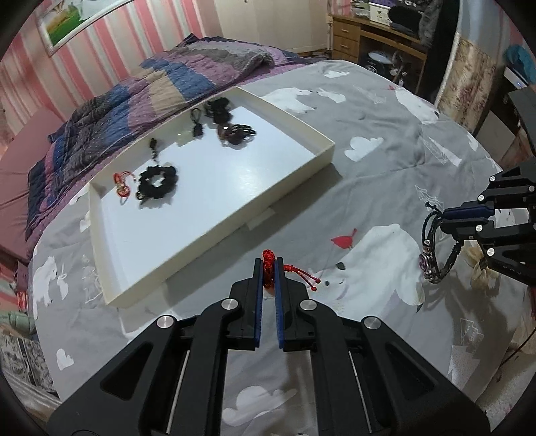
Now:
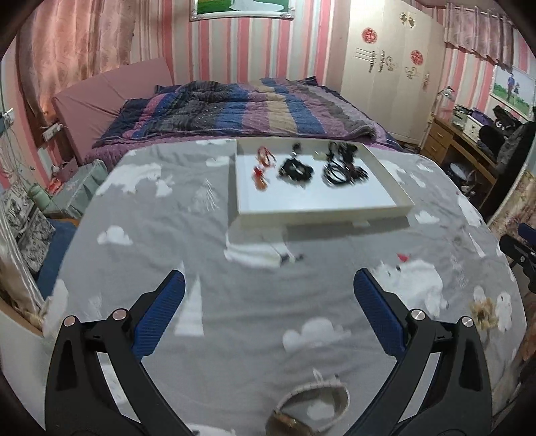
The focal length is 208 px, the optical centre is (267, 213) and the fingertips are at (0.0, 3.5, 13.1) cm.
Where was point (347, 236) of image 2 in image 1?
[245, 254]
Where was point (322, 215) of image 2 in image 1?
[198, 244]
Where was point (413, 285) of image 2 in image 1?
[372, 280]
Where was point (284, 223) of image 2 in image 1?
[163, 280]
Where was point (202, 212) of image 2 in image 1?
[94, 300]
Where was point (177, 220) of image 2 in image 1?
[83, 321]
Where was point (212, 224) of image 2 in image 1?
[106, 312]
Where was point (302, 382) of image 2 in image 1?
out of view
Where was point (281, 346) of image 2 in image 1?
[225, 424]
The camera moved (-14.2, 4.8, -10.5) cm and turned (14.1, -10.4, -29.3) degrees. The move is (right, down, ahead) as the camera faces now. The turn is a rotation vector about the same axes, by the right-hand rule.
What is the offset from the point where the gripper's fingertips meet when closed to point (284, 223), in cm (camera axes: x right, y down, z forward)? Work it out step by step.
In image 1: (163, 280)
Lens distortion: too large to triangulate
Estimated depth ≈ 30.7 cm
Right of the camera = (x - centre x) × depth / focal length = (284 - 267) × 30.7 / 208 = 2.5 cm
Down from the camera = (y - centre y) × depth / focal length = (223 - 213) × 30.7 / 208 = 1.5 cm
From the fingertips = (right, down, depth) - fingertips = (2.5, 1.5, 30.7) - (0.0, 3.5, 13.1) = (2.5, -2.0, 17.6) cm
If I closed now, would that point be between the fingertips? no
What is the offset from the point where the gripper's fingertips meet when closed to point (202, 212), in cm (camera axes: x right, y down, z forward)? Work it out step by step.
In image 1: (94, 300)
Lens distortion: too large to triangulate
Estimated depth ≈ 32.2 cm
Right of the camera ≈ -10.4 cm
Down from the camera ≈ -0.3 cm
From the fingertips = (right, down, depth) - fingertips = (-10.4, -0.3, 32.2) - (0.0, 3.5, 13.1) = (-10.4, -3.8, 19.1) cm
If I closed now, would that point be between the fingertips? no
